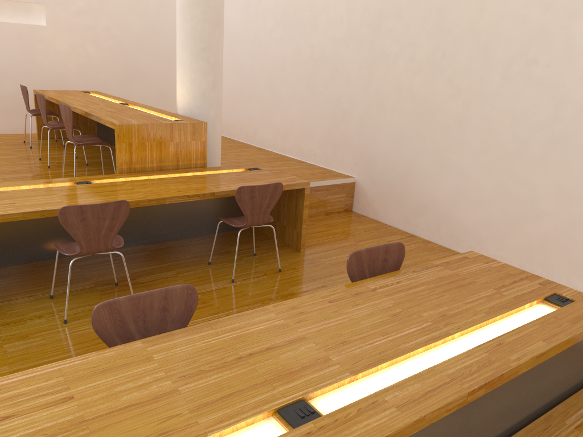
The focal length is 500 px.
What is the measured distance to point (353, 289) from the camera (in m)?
2.16

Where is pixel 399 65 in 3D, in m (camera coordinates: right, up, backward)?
(1.02, 1.44, -4.76)

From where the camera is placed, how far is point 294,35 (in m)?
5.99

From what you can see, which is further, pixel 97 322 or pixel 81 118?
pixel 81 118

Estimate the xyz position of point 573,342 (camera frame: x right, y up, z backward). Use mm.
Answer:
(1066, -468, -1909)

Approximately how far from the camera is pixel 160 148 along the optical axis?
4062 mm

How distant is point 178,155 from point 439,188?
2.32 meters

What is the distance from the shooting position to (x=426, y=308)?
2.03m

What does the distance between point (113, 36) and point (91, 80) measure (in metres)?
0.69

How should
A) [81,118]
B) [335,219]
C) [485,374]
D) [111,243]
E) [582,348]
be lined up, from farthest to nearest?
[81,118], [335,219], [111,243], [582,348], [485,374]

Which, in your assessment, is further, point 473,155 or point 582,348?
point 473,155

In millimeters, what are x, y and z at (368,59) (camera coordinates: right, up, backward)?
(770, 1600, -5077)

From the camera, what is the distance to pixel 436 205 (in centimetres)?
462

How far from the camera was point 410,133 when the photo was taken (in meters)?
4.76

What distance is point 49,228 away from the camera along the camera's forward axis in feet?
12.1

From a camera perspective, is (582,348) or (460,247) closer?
(582,348)

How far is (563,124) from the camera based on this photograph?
143 inches

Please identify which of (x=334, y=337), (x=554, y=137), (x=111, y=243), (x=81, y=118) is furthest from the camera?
(x=81, y=118)

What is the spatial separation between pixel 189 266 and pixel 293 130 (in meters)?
2.95

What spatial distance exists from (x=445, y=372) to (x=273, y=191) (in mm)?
2162

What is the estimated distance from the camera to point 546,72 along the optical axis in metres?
3.67

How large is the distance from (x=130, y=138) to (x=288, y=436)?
3.12 meters

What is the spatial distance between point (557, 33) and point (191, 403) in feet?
11.7
